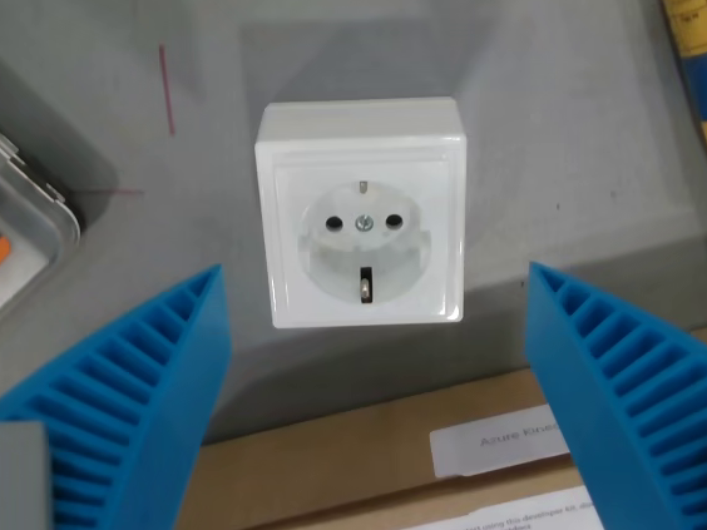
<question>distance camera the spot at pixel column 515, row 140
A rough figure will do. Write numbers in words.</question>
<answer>Ten inches.</answer>
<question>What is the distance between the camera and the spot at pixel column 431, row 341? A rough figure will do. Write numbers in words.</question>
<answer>Twelve inches.</answer>
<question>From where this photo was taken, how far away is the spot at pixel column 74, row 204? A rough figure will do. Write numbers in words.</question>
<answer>Eleven inches.</answer>
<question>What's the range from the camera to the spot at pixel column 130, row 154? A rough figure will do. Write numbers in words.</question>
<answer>Ten inches.</answer>
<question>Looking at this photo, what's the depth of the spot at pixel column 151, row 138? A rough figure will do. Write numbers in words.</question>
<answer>Ten inches.</answer>
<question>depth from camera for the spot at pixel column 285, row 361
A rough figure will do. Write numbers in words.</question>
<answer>Twelve inches.</answer>
